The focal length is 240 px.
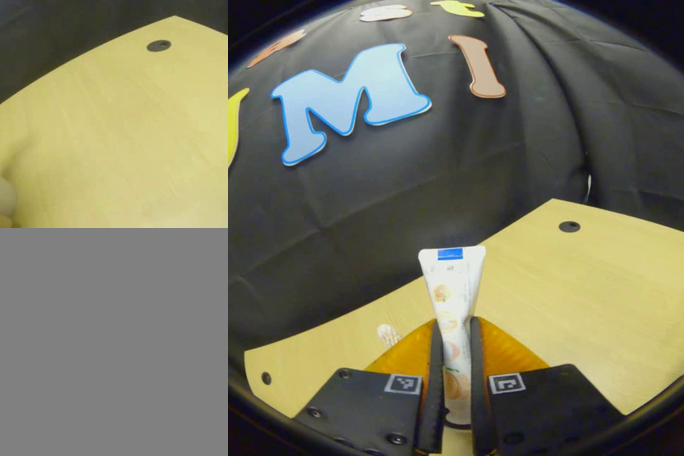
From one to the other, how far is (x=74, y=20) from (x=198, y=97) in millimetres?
444

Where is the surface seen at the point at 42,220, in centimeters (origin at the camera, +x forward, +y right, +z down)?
(28.6, -10.9, 16.7)

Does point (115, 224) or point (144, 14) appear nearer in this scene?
point (115, 224)

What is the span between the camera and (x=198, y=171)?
25.6 centimetres

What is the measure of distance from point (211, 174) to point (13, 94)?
0.613 meters

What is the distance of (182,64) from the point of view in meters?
0.430

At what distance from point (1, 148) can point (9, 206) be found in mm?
179

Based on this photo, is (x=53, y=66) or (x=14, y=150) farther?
(x=53, y=66)

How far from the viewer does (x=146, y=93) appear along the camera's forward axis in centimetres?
40.0

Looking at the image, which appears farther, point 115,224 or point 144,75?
point 144,75

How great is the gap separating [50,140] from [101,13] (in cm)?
44.3

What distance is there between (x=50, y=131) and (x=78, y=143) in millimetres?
85

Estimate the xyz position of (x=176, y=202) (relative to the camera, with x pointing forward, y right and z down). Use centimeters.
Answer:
(23.8, 7.2, 11.5)

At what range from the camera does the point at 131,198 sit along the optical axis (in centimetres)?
26.3

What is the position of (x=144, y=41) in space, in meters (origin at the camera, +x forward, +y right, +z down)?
(0.561, 0.071, -0.213)

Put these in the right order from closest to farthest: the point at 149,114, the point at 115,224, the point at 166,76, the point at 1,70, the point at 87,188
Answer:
the point at 115,224 < the point at 87,188 < the point at 149,114 < the point at 166,76 < the point at 1,70

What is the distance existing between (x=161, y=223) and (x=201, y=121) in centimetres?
17.0

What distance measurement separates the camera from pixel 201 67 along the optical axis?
404 millimetres

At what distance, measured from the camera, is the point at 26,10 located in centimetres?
52.8

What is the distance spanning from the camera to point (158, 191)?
257mm

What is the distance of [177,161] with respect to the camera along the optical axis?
27.9 centimetres

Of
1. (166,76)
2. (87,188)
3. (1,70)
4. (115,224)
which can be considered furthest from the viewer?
(1,70)

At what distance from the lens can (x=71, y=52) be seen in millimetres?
652
